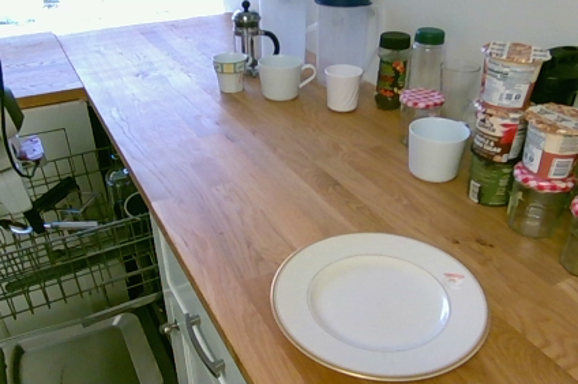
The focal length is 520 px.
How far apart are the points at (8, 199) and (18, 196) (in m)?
0.01
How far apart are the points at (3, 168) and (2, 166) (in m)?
0.003
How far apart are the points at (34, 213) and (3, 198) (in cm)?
12.6
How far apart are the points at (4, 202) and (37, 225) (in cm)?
14.6
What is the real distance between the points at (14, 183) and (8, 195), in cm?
2.3
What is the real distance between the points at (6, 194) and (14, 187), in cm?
1.7
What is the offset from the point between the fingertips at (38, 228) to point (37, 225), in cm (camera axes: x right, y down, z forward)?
0.4, -0.6, -1.4
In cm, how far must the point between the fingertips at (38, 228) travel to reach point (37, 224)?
1.9
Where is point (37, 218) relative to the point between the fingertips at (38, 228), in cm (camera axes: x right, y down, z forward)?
0.9, -1.9, -2.3
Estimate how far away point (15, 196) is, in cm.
88.2
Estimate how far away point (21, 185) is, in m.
0.88
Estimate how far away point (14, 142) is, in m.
0.90
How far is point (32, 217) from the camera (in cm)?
100.0
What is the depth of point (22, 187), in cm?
88.3
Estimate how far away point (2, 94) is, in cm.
79.3
